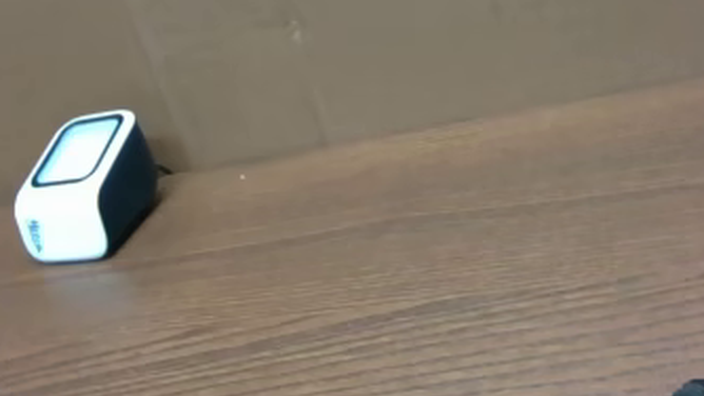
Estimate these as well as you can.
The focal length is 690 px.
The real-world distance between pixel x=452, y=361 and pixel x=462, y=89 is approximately 31.1 centimeters.
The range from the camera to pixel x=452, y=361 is 36.6 centimeters.
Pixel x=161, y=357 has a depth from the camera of 43.4 centimeters.
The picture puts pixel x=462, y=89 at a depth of 61.2 centimeters.
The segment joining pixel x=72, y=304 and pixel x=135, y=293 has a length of 5.5 centimeters.
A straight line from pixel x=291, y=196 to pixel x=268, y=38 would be 14.9 centimeters long.
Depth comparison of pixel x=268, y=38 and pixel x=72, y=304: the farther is pixel x=268, y=38.
